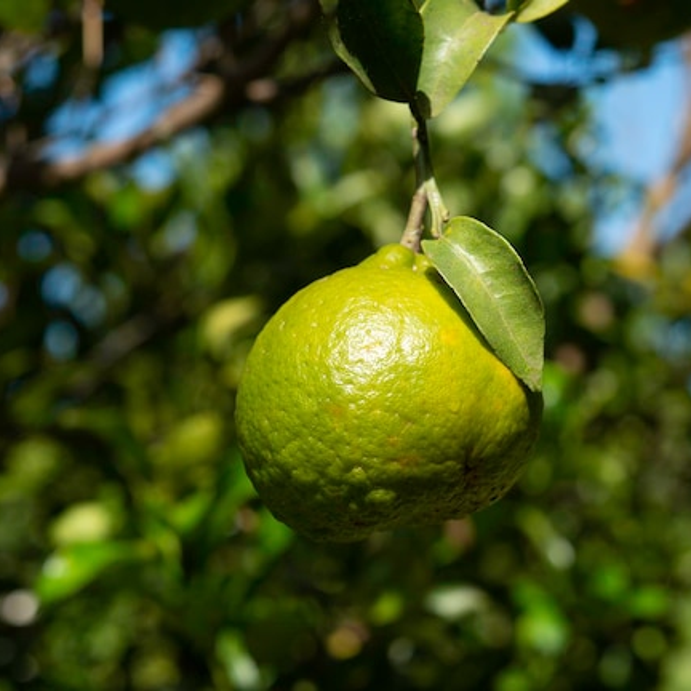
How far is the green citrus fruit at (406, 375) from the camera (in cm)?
35.1
